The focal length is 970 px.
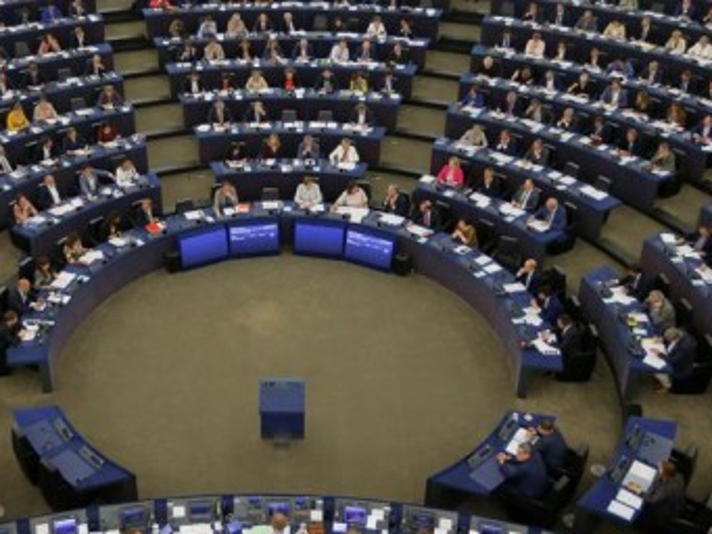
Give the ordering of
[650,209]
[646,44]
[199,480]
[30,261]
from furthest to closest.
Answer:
1. [646,44]
2. [650,209]
3. [30,261]
4. [199,480]

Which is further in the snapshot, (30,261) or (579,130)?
(579,130)

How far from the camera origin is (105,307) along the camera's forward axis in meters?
18.5

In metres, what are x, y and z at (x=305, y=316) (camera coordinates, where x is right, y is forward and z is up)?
(-0.96, 18.58, -0.94)

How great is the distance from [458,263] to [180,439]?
6.55 m

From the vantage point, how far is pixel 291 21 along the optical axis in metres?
25.9

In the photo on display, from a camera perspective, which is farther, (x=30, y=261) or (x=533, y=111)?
(x=533, y=111)

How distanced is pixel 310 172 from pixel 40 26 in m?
9.08

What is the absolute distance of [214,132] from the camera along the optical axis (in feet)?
73.3

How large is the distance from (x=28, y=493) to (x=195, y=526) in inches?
130

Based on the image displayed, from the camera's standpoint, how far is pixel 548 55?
25.6 metres

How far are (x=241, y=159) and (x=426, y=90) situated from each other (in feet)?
21.0

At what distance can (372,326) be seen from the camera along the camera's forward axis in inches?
724

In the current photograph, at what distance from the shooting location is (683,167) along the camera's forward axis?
21.6 meters

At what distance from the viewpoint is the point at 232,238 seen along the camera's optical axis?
20010mm

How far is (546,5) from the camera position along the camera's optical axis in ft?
87.5

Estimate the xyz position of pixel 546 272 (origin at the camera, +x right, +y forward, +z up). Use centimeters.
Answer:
(343, 1794, -10)

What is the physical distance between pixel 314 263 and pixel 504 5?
11.0 meters

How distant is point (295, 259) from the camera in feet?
66.9

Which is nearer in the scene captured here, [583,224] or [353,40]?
[583,224]

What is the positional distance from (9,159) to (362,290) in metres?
8.36

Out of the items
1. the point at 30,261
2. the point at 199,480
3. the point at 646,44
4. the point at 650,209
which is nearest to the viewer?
the point at 199,480

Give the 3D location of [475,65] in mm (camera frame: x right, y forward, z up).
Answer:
(2984, 25057, 5078)
